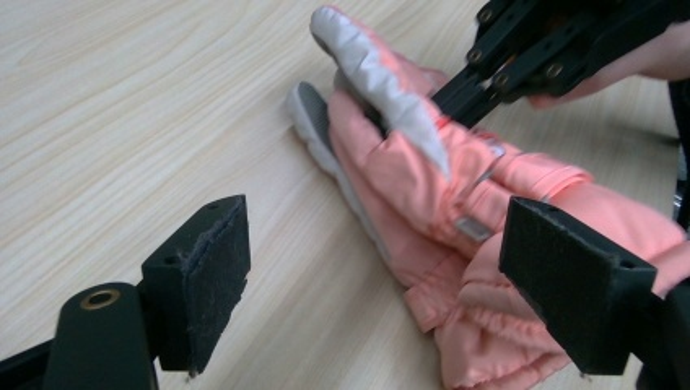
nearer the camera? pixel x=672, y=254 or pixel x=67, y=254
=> pixel x=672, y=254
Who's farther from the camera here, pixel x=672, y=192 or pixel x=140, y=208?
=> pixel x=672, y=192
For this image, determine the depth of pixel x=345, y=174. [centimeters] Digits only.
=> 20.4
